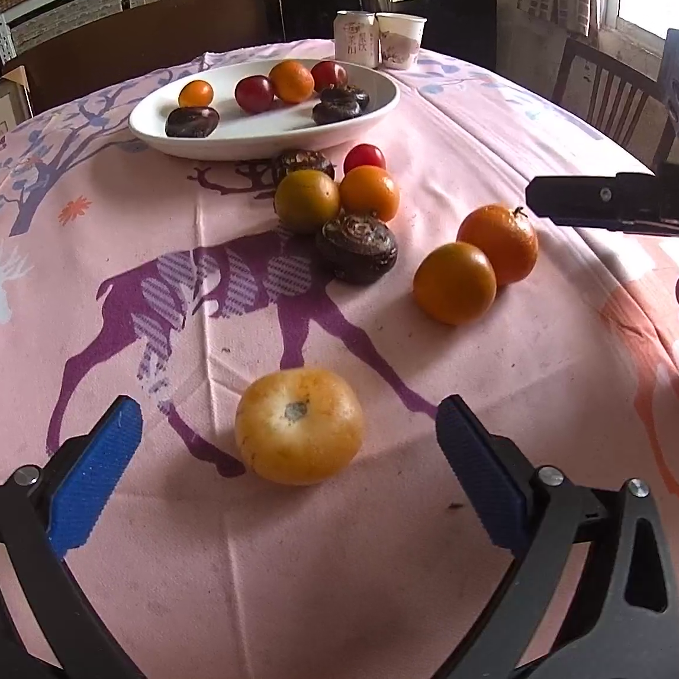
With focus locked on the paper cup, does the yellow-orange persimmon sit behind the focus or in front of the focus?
In front of the focus

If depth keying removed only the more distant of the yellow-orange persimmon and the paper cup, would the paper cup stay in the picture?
No

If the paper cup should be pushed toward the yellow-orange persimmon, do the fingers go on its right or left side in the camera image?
Right

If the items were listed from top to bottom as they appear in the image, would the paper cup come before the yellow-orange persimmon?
Yes

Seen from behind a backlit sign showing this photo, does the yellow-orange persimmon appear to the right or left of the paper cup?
Right

